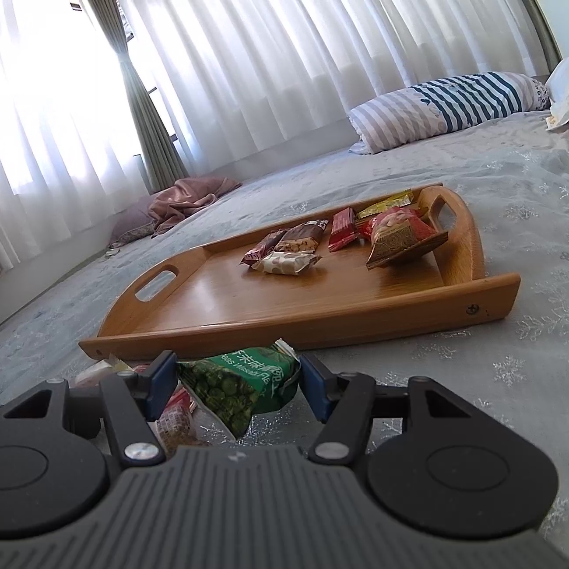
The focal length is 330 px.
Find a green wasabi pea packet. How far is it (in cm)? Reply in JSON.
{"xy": [236, 386], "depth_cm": 12.2}
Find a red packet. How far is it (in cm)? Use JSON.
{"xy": [345, 232], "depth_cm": 31.8}
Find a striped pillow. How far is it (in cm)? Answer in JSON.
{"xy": [435, 107], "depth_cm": 89.8}
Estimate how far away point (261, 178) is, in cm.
158.4
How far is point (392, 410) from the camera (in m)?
0.09
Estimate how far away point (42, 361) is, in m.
0.38
